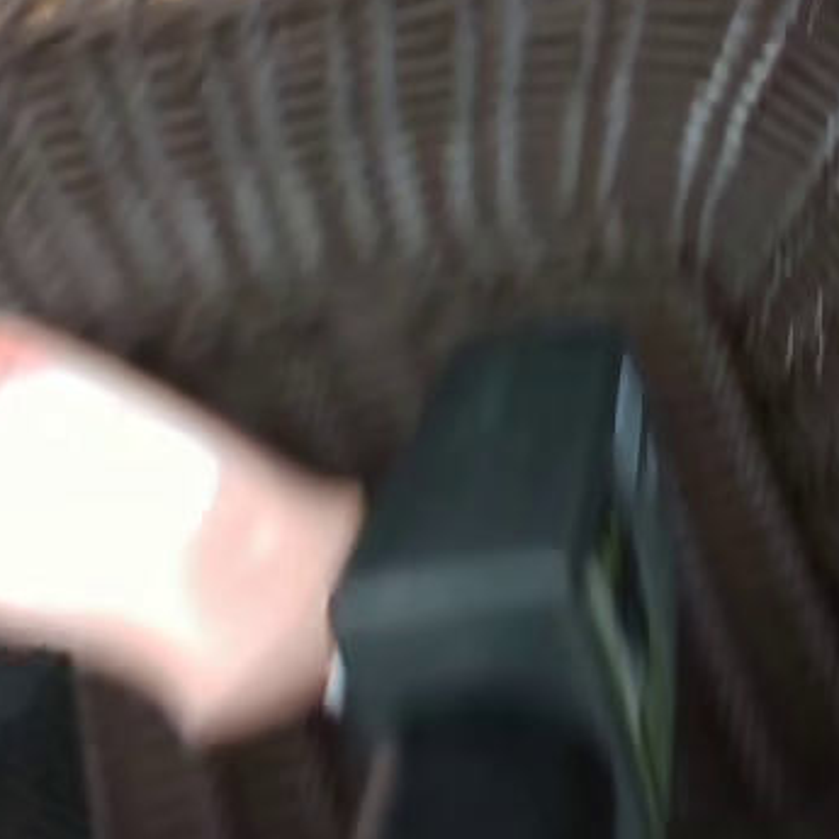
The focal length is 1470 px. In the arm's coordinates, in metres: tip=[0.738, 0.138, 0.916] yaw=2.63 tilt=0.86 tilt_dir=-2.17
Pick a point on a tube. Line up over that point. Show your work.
Tube: pixel (79, 538)
Where the gripper would land: (498, 807)
Gap right in the image ~ -0.076 m
Gap up in the image ~ 0.063 m
Image right, in the arm's axes = (cos(yaw), sin(yaw)) = (cos(2.63), sin(2.63)) = (-0.872, 0.490)
Image up, in the arm's axes = (-sin(yaw), cos(yaw)) = (-0.490, -0.872)
Move = gap right * image right + gap up * image up = -0.076 * (-0.872, 0.490) + 0.063 * (-0.490, -0.872) = (0.035, -0.092) m
New position = tip + move = (0.738, 0.138) + (0.035, -0.092) = (0.773, 0.046) m
Length of the move = sqrt(0.035**2 + (-0.092)**2) = 0.098 m
Lined up already (within 0.02 m)? 0.098 >= 0.02, so no
